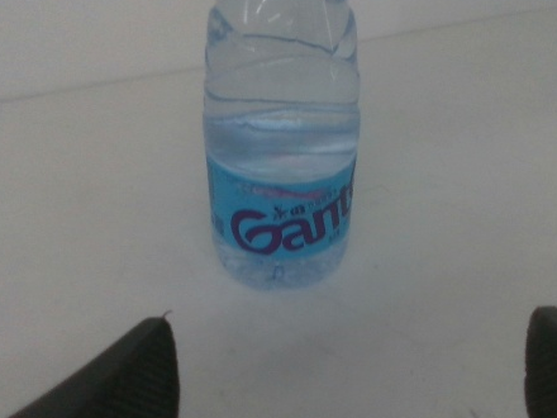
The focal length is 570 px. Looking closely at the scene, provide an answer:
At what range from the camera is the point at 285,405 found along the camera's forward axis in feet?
0.69

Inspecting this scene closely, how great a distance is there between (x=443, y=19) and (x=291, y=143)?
0.42 m

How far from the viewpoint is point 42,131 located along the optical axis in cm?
37.4

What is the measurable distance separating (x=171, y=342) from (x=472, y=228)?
218mm

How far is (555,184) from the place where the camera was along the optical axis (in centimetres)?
33.6

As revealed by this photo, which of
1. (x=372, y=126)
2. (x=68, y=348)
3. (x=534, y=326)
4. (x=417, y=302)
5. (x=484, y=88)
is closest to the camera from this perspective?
(x=534, y=326)

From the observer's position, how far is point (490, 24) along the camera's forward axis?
58.5 cm

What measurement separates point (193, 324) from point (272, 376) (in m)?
0.04

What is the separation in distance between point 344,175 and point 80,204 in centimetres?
15.1

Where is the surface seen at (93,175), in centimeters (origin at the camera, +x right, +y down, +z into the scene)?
(-10.3, -1.9, 33.4)

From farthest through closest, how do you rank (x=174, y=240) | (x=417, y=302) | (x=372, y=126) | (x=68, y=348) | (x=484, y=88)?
(x=484, y=88) > (x=372, y=126) > (x=174, y=240) > (x=417, y=302) > (x=68, y=348)

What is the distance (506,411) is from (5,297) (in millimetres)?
208

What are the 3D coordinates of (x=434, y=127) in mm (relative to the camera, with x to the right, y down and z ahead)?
(110, -58, 394)

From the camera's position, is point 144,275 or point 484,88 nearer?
point 144,275

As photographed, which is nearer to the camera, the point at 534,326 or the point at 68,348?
the point at 534,326

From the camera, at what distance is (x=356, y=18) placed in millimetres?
518

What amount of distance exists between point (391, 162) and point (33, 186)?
204 millimetres

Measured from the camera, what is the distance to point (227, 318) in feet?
0.80

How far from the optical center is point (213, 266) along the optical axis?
0.27 meters

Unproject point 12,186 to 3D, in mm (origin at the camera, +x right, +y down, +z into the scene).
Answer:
(-141, -12, 324)

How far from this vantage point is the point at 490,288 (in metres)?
0.26

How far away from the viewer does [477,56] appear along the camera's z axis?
510 millimetres

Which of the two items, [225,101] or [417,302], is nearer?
[225,101]
